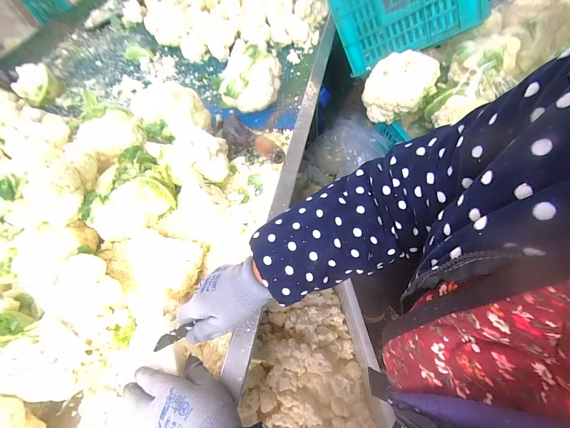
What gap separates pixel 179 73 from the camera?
846mm

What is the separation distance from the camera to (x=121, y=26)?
1035 mm

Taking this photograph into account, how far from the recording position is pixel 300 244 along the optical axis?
0.28 meters

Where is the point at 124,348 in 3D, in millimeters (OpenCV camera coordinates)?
(-250, 209, 408)

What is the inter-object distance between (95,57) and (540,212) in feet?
4.12

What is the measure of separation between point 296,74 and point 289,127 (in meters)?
0.23

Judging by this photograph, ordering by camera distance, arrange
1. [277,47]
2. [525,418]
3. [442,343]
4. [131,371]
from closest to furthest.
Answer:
[525,418] < [442,343] < [131,371] < [277,47]

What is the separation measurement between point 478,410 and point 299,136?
0.48m

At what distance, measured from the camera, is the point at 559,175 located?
0.433 ft

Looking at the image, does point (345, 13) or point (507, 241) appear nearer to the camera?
point (507, 241)

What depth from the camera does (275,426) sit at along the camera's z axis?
47.0 cm

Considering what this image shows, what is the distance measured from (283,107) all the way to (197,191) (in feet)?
1.14

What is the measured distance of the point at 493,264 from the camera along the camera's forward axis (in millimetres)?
147

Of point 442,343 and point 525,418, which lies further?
point 442,343

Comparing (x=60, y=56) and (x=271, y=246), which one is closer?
(x=271, y=246)

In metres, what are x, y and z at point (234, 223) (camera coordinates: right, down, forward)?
(-0.091, 0.017, 0.469)

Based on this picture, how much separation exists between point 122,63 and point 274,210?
870 millimetres

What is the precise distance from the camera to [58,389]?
1.136ft

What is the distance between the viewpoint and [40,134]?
0.62m

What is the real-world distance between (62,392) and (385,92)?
83.1 centimetres

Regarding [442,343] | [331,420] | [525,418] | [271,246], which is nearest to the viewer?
[525,418]

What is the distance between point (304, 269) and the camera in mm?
276

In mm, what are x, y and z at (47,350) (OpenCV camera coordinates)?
(-329, 188, 363)
